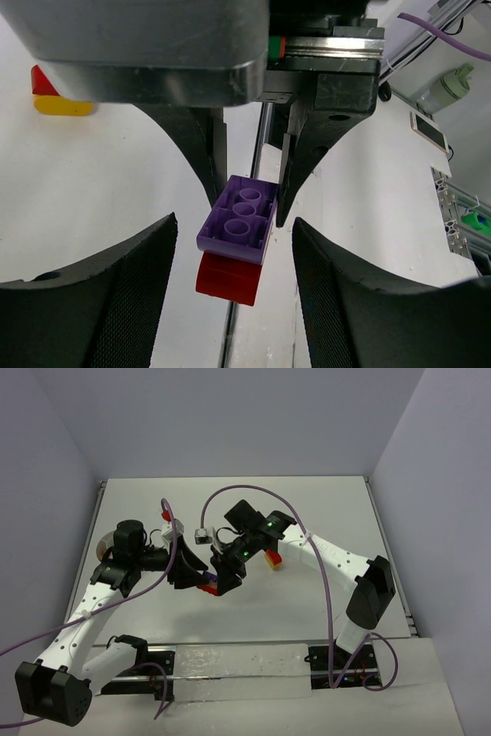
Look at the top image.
The plain red brick near x=228, y=278 within 0.013 metres of the fingers' ends? Yes or no?
no

What's the sideways correction so the jaws line up with the purple brick near x=238, y=219? Reply in plain English.
The side-to-side move that centers the gripper on the purple brick near x=238, y=219 is 0.003 metres right.

